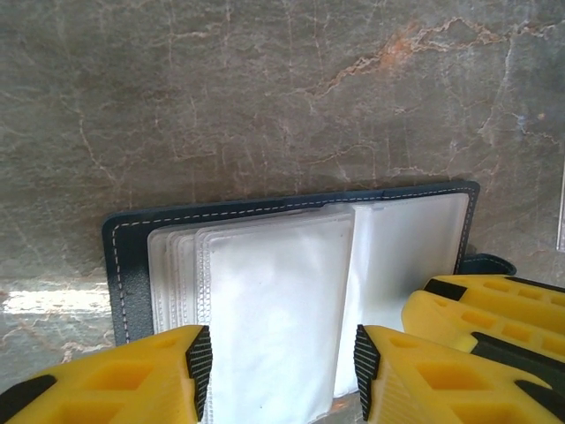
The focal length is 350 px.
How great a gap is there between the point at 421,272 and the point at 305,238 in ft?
0.238

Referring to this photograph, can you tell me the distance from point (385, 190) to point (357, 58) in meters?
0.052

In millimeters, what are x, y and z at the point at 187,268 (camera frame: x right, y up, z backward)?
(-29, -18, -111)

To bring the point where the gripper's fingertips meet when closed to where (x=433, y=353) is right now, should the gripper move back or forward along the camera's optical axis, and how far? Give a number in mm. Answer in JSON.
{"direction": "back", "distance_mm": 21}

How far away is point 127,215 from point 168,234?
0.043ft

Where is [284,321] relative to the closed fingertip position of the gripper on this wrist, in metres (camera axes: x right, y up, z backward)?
(0.001, -0.007, -0.040)

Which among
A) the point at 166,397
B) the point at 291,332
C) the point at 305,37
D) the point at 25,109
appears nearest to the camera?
the point at 166,397

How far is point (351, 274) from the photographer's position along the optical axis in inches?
5.71

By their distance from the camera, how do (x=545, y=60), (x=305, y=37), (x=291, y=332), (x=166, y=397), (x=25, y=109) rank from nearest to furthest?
1. (x=166, y=397)
2. (x=25, y=109)
3. (x=305, y=37)
4. (x=291, y=332)
5. (x=545, y=60)

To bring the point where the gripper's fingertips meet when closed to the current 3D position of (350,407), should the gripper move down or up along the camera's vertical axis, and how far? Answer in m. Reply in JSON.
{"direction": "down", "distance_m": 0.069}

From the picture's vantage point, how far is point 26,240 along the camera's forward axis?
0.317 feet

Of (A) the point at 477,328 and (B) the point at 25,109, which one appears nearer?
(B) the point at 25,109

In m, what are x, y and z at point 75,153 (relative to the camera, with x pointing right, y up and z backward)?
(-0.056, 0.016, -0.095)

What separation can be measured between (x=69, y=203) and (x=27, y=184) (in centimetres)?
1.1

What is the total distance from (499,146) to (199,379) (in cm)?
16.5

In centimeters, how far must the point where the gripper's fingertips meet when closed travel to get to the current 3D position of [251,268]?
3.2

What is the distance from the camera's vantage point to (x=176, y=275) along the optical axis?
0.363 ft

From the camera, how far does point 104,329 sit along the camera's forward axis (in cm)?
11.5

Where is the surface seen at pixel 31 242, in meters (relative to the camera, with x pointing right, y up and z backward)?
(-0.070, -0.008, -0.097)

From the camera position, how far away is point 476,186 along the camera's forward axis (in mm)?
167

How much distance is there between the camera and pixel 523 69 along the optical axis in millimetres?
155

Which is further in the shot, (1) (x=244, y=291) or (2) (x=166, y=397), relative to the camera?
(1) (x=244, y=291)

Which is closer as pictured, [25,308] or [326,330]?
[25,308]

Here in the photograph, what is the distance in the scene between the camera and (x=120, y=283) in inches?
4.31

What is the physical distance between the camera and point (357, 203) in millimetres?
137

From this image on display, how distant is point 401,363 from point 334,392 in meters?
0.112

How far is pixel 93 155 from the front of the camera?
9.7 centimetres
